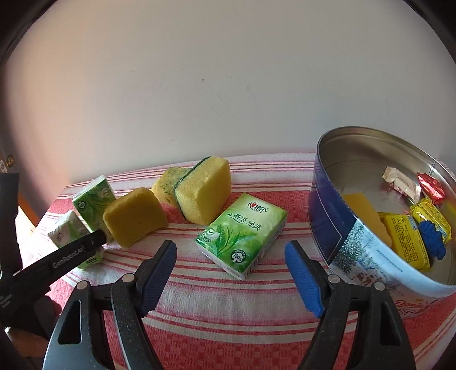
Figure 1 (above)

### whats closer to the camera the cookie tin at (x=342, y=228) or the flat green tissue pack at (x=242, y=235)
the cookie tin

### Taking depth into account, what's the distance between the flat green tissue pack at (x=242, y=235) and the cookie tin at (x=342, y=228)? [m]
roughly 0.075 meters

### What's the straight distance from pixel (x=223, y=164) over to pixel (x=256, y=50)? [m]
roughly 0.189 meters

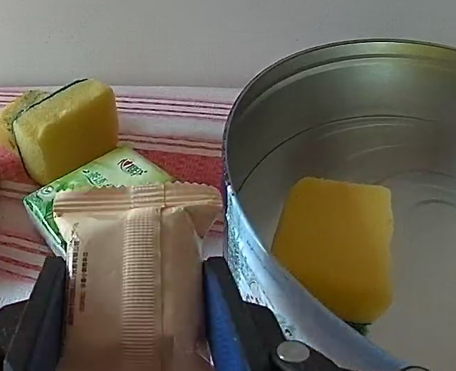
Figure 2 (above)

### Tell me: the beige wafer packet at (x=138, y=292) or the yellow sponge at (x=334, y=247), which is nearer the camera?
the beige wafer packet

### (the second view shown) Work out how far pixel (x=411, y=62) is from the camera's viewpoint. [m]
roughly 0.293 meters

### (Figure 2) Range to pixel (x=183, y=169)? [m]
roughly 0.285 meters

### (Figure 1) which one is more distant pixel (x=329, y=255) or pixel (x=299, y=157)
pixel (x=299, y=157)

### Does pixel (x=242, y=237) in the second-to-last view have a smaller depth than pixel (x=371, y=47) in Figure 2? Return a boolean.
true

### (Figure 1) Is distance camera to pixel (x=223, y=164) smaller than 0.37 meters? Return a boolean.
true

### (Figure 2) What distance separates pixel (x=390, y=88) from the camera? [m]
roughly 0.300 meters

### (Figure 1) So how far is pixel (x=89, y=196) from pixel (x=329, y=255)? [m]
roughly 0.241 meters

